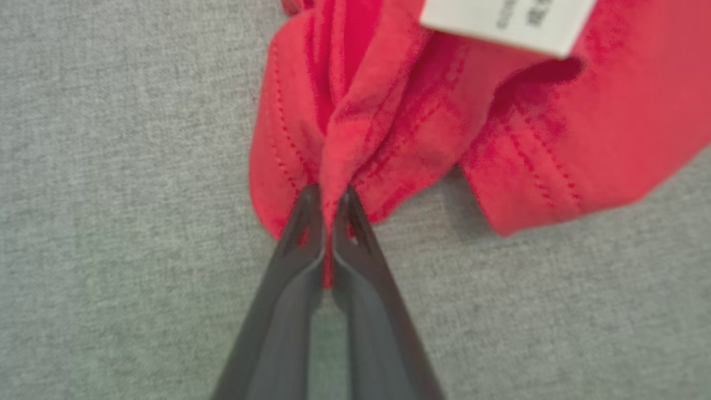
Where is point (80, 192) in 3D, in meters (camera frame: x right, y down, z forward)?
(-0.074, -0.002, 0.097)

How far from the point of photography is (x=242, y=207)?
10.1 centimetres

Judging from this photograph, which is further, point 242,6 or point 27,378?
point 242,6

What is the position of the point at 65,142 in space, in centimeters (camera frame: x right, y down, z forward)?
(-8.1, -1.6, 9.9)

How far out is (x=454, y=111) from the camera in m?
0.09

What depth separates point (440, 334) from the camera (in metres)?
0.10

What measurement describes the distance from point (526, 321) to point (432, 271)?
0.03 m

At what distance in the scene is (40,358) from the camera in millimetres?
91

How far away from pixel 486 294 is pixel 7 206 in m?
0.13

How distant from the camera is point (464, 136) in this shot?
8.8 centimetres

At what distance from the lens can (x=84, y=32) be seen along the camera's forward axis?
10.6cm

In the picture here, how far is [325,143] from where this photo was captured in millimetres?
89

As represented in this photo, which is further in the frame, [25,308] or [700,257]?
[700,257]

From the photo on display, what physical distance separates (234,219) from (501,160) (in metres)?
0.07

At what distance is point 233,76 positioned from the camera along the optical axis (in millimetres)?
107

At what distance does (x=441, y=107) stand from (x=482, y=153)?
1.5 cm

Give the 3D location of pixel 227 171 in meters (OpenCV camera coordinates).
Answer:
(-0.035, -0.008, 0.102)

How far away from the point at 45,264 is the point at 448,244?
10.6 cm

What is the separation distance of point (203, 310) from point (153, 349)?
0.02 meters

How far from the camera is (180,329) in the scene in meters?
0.10
